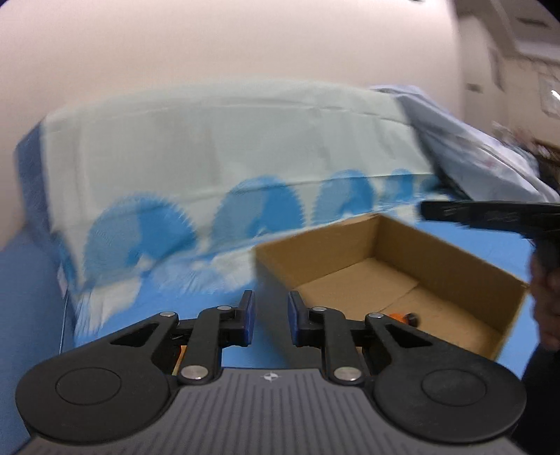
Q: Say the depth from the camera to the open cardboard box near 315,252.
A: 0.462 m
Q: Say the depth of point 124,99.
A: 0.458 m
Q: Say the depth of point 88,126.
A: 0.424 m
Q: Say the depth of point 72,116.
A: 0.404 m
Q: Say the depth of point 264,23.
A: 0.666 m
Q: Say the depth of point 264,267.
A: 0.363 m
